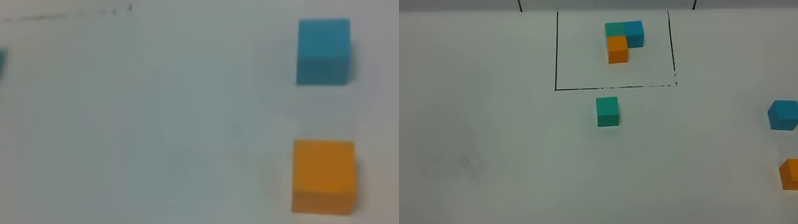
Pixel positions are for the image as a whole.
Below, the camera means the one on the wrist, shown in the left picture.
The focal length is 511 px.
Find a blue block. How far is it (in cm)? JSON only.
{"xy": [323, 52], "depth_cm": 40.0}
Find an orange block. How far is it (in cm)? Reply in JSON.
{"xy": [323, 176], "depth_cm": 34.3}
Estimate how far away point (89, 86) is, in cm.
46.7
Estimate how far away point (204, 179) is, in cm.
39.5
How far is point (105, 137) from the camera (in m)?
0.43
